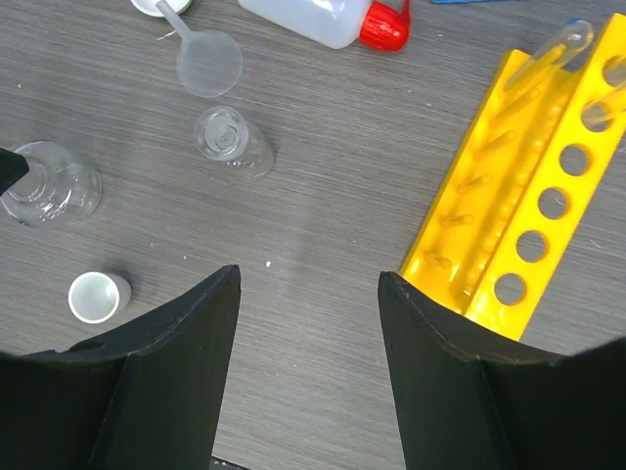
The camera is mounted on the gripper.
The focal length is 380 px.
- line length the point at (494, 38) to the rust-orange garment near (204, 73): Not in the image.
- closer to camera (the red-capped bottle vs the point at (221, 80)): The red-capped bottle.
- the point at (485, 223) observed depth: 0.326 meters.
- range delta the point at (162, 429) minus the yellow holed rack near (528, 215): -0.175 meters.
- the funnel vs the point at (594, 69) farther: The funnel.
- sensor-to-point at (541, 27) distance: 0.339 meters.
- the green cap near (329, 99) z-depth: No green cap visible.
